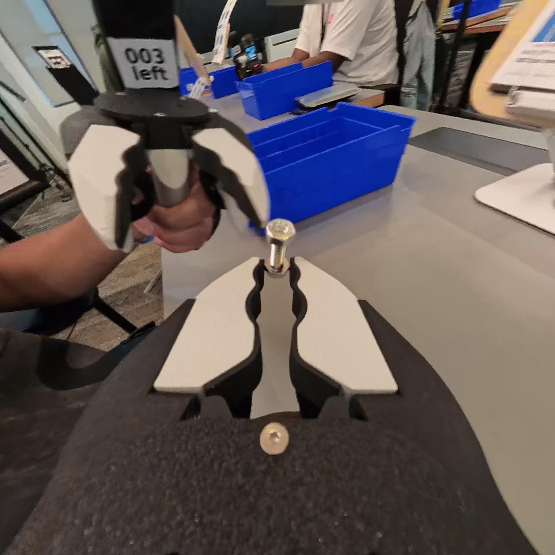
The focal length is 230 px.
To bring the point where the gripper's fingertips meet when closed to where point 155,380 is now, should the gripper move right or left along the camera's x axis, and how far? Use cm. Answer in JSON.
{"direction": "left", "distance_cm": 3.3}

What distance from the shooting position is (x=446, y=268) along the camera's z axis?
283 millimetres

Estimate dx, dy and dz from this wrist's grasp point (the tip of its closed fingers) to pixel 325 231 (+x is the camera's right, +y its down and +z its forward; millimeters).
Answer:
(77, -64, 230)

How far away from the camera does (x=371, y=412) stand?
0.058 m

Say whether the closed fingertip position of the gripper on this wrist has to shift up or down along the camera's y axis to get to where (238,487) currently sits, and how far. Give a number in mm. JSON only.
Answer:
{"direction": "down", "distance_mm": 48}

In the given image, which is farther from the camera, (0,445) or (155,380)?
(0,445)

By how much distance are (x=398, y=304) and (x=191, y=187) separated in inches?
9.53

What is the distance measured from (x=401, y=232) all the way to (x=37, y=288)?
1.782ft

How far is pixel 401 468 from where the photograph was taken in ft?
0.148

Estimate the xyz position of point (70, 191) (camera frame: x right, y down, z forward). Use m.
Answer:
(-2.732, -1.138, 3.071)

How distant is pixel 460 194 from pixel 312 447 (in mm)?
464

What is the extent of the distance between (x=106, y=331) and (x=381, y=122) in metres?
1.533

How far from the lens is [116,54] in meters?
0.152

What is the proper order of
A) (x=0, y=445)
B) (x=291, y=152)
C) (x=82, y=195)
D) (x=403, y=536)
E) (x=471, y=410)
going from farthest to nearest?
1. (x=291, y=152)
2. (x=0, y=445)
3. (x=471, y=410)
4. (x=82, y=195)
5. (x=403, y=536)

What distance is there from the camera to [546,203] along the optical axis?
32.0 cm

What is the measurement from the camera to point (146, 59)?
15.8cm

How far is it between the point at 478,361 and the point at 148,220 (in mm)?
317

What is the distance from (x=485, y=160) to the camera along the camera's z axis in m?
0.426

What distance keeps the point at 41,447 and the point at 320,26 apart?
1.702m

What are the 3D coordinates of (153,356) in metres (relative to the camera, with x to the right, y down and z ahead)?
(-0.038, 0.024, 0.071)

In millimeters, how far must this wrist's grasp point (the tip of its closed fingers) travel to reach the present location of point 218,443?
105

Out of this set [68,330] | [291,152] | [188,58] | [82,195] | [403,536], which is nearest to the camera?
[403,536]

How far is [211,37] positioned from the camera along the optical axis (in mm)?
2863

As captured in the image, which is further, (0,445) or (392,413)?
(0,445)

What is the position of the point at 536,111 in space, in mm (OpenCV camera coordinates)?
(266, -171, 240)

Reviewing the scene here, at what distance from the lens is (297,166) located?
32.6cm

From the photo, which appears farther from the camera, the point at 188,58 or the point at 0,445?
the point at 188,58
